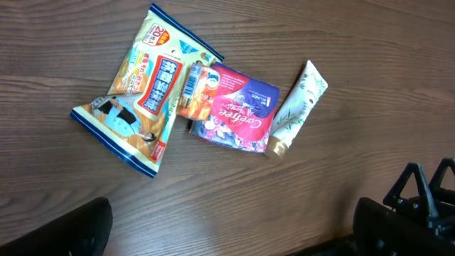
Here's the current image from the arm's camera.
Input: To place a cup beside the gold cap at (277, 148) on the side away from the small orange packet at (195, 91), should it go right or left of the gold cap at (277, 148) in the image? Format: JSON
Output: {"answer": "right"}
Input: Should a gripper that must stay clear of the gold cap at (277, 148) avoid moving left from the small orange packet at (195, 91), as seen by the camera? Format: JSON
Output: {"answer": "no"}
